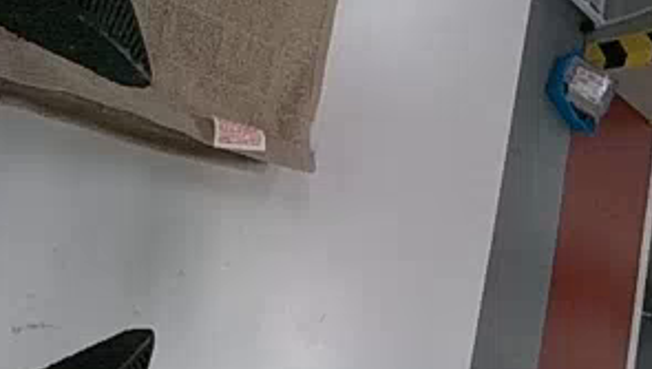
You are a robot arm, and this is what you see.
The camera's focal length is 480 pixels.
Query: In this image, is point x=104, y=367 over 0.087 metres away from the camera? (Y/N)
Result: Y
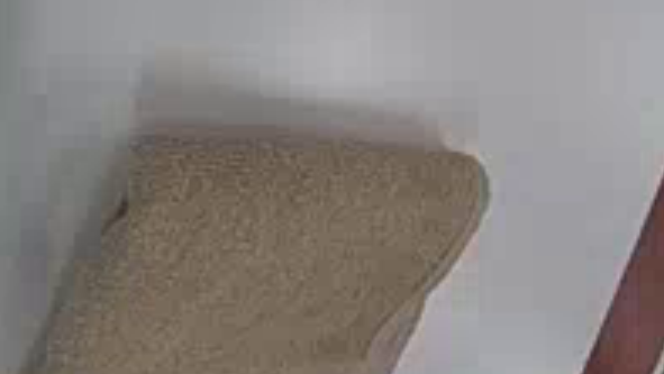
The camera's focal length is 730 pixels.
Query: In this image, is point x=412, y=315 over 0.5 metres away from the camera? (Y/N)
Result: N
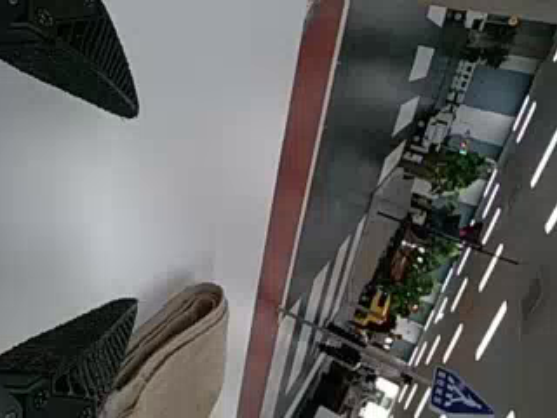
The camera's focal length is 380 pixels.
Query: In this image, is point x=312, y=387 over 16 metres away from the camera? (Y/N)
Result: N
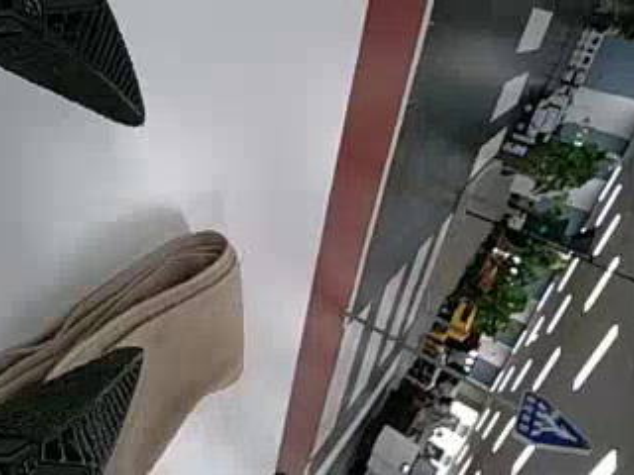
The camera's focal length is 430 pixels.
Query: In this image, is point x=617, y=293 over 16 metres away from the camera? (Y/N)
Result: N
